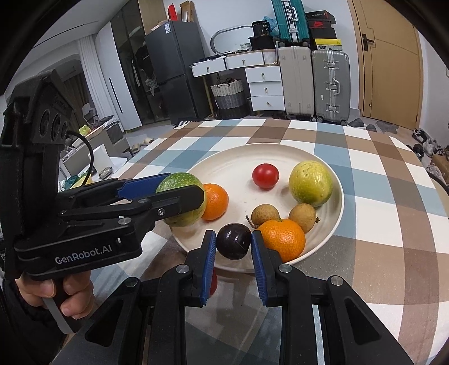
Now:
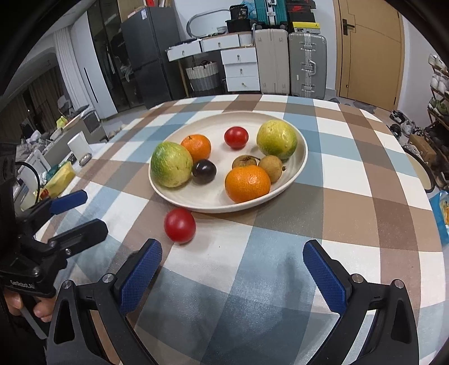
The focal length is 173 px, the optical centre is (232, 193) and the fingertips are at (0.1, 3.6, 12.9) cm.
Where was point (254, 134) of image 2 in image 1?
[285, 174]
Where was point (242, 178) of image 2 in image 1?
[278, 236]
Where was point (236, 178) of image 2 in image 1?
[271, 236]
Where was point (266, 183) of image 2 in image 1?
[303, 242]
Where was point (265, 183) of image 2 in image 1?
[301, 242]
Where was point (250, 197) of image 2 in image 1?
[285, 258]
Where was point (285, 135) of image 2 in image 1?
[322, 182]
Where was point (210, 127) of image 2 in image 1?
[238, 159]
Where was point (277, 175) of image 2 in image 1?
[309, 225]
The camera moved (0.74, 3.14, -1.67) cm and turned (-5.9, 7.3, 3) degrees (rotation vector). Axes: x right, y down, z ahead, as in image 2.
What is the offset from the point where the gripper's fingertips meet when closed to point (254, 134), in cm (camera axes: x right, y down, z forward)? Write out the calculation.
Same point in image 1: (285, 174)
Lens distortion: too large to triangulate
Estimated depth ≈ 24.5 cm
Right of the camera ≈ 3.2 cm
Down from the camera ≈ -8.8 cm
From the fingertips = (right, down, depth) - fingertips = (3.2, -8.8, 24.5) - (0.1, 3.6, 12.9) = (3.1, -12.4, 11.6) cm
Would the fingertips close on that exact spot? no
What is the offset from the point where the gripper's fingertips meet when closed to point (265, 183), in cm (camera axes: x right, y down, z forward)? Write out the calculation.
Same point in image 1: (301, 242)
Lens distortion: too large to triangulate
Estimated depth ≈ 14.3 cm
Right of the camera = (x - centre x) × depth / focal length = (265 - 232) × 14.3 / 173 = 2.7 cm
Down from the camera = (y - centre y) × depth / focal length = (183 - 193) × 14.3 / 173 = -0.8 cm
From the fingertips = (right, down, depth) - fingertips = (2.7, -0.8, 14.3) - (0.1, 3.6, 12.9) = (2.6, -4.4, 1.4) cm
Would the fingertips close on that exact spot? no
